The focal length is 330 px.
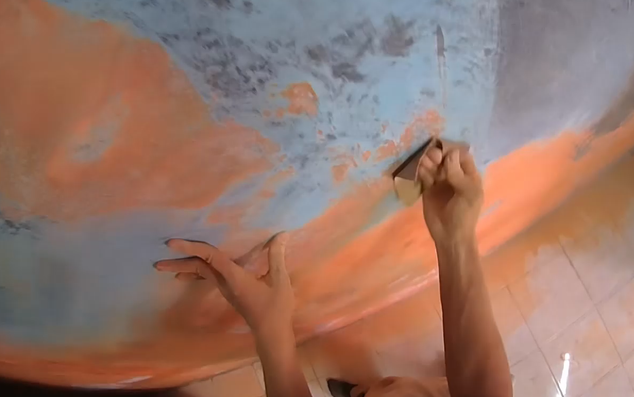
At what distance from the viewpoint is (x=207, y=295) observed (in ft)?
1.497

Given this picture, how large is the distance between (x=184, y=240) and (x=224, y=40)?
21.3 cm

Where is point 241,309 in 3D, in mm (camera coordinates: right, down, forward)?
(-82, 115, 324)

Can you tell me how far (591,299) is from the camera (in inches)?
36.20

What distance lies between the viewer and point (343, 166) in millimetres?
309

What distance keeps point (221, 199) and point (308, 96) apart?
0.125 metres

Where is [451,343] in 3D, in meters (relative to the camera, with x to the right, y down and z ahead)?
(0.151, 0.172, 0.330)

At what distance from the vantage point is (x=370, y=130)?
0.906ft

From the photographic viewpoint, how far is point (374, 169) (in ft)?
1.080

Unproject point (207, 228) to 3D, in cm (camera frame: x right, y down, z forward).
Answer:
(-11.0, 3.0, 31.4)

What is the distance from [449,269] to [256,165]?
248mm

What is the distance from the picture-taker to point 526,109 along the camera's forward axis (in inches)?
12.98

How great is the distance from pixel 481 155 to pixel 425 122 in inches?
5.75

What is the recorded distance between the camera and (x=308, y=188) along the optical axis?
1.050 ft

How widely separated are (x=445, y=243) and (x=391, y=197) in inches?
3.54

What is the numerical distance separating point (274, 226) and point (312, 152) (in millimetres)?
118

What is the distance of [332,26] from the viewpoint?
0.178 metres

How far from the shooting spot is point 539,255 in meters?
1.060
